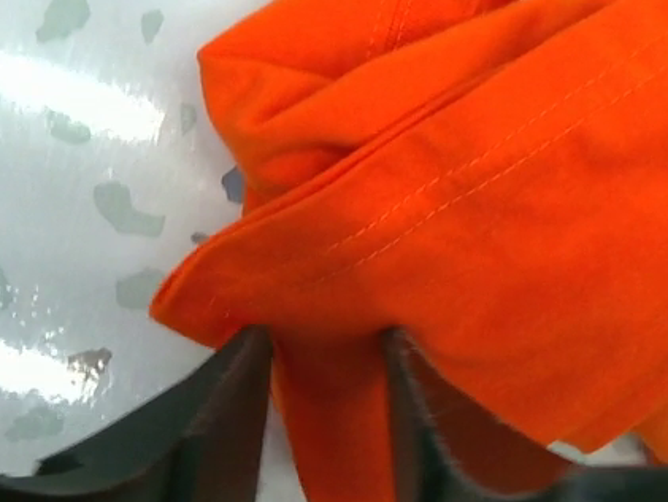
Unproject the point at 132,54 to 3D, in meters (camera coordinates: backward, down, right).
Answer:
(-0.160, -0.051, -0.052)

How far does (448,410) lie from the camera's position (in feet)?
0.309

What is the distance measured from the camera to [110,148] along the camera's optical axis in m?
0.160

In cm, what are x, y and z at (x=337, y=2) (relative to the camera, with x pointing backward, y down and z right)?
(-14.7, -6.0, 0.1)

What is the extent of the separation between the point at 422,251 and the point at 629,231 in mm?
49

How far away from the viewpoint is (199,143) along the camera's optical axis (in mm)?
164

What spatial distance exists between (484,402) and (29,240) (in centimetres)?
12.1

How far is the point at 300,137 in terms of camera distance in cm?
13.5

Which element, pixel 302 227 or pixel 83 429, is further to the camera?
pixel 83 429

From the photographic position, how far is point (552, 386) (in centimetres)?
14.8

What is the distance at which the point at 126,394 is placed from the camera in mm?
164

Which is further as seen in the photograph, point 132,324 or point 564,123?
point 132,324

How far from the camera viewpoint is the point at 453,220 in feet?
0.458

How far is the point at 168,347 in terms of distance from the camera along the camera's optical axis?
0.542 ft

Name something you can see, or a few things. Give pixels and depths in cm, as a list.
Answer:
- orange t-shirt (557, 202): 14.1 cm

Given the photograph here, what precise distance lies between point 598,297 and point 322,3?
0.313 ft

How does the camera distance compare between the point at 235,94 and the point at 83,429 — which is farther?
the point at 83,429

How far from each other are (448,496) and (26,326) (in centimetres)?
13.2
